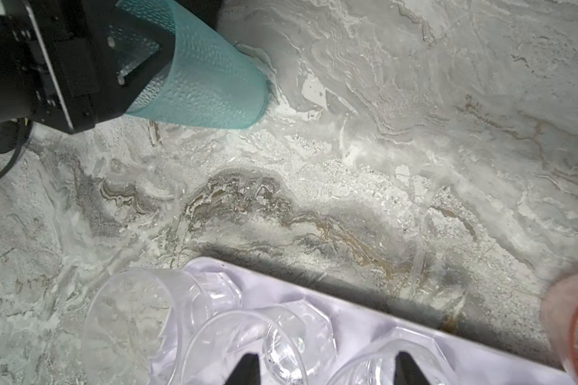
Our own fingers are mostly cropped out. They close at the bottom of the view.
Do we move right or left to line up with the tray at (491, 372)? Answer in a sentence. Compared with the jaws, the tray is off to the right.
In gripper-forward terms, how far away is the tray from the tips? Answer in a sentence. To be level with the tray, the gripper must still advance 0.084 metres.
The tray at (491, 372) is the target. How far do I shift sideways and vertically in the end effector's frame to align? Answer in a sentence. In the gripper's frame, pointing the fingers straight at the tray at (491, 372) calls for a shift of 0.110 metres right and 0.115 metres down.
